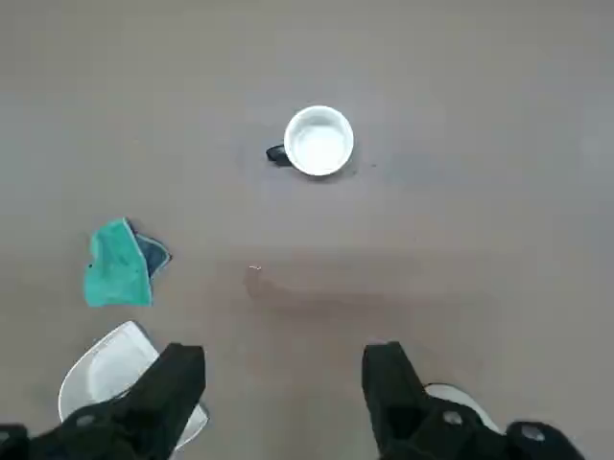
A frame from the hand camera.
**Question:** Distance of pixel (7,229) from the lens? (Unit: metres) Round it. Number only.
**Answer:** 0.62

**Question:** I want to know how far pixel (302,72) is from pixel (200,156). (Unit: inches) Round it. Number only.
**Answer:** 8

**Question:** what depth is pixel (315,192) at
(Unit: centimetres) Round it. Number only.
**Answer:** 60

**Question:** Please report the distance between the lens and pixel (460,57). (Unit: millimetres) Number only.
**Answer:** 573

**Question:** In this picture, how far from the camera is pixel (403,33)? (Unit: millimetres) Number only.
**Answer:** 569

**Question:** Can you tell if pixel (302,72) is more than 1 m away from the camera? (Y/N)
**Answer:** N

